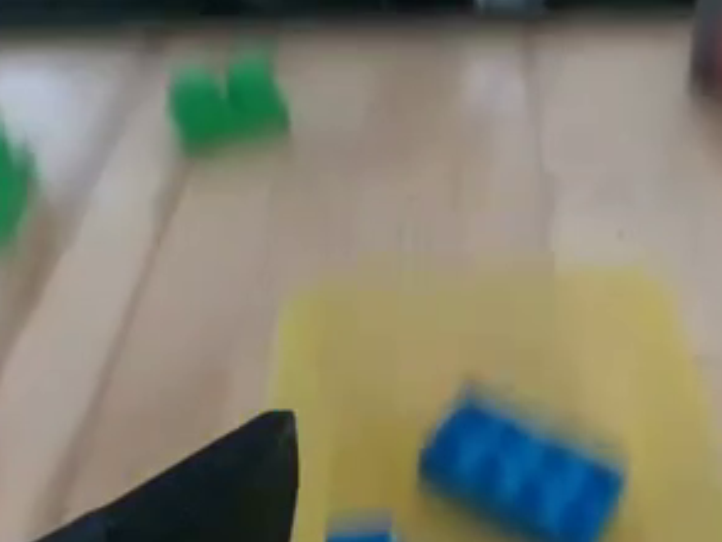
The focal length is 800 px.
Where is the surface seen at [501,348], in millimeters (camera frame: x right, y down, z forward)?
(55, 30, 304)

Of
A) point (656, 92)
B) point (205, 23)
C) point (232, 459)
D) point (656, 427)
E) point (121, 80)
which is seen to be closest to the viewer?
point (232, 459)

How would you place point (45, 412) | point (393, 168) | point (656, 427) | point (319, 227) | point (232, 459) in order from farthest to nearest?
point (393, 168), point (319, 227), point (45, 412), point (656, 427), point (232, 459)

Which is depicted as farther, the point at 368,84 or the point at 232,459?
the point at 368,84

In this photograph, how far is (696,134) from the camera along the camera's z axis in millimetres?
426

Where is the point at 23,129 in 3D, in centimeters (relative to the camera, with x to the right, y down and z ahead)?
(-19.1, -8.1, 48.0)

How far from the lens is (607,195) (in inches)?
15.38

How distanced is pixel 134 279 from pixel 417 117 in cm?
18.5

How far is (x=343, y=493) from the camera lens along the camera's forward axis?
0.903ft

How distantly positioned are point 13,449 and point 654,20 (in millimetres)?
461

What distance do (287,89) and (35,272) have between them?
189 millimetres

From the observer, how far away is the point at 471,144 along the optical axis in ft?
1.423

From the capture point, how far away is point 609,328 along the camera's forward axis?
0.312 metres

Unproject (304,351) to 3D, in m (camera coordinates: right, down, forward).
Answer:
(-0.018, 0.027, 0.266)

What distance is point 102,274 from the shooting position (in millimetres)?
376

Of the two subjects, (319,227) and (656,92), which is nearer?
(319,227)

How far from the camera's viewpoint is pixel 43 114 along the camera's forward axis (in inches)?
19.33

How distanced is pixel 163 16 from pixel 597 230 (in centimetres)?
34.7

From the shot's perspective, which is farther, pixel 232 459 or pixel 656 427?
pixel 656 427

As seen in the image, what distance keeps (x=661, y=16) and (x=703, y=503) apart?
38.1 centimetres

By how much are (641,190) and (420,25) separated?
223 mm

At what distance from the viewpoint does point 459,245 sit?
372 mm

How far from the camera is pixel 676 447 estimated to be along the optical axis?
27.5 cm
